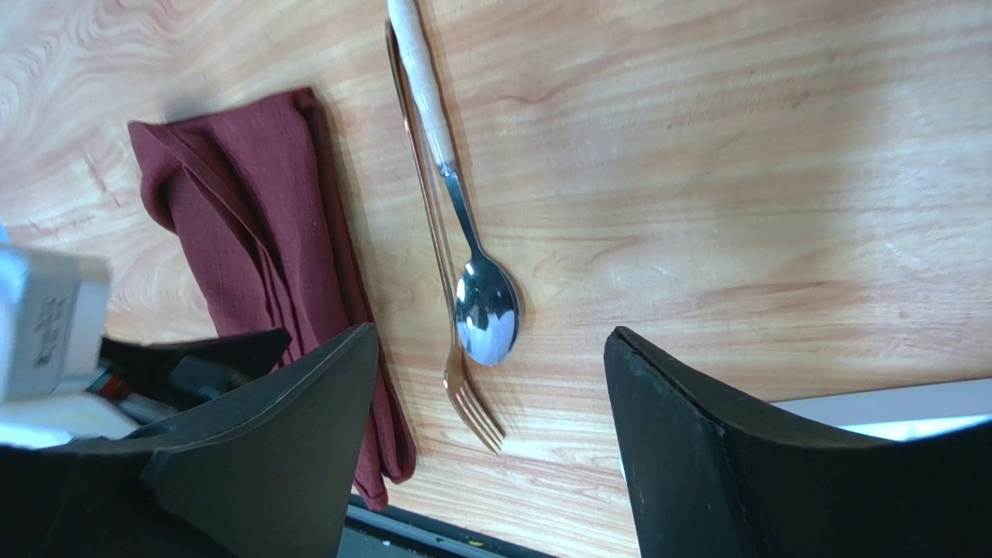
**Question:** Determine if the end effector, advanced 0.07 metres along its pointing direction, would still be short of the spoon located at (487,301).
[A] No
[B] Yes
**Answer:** [A] No

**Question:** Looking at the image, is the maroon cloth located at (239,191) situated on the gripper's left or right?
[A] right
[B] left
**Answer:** [B] left

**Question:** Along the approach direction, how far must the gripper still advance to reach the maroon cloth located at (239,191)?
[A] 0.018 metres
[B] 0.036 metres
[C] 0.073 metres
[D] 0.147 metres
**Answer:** [D] 0.147 metres

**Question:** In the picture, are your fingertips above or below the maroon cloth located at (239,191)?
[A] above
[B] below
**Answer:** [B] below

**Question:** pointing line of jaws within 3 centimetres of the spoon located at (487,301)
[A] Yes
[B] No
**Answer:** [B] No

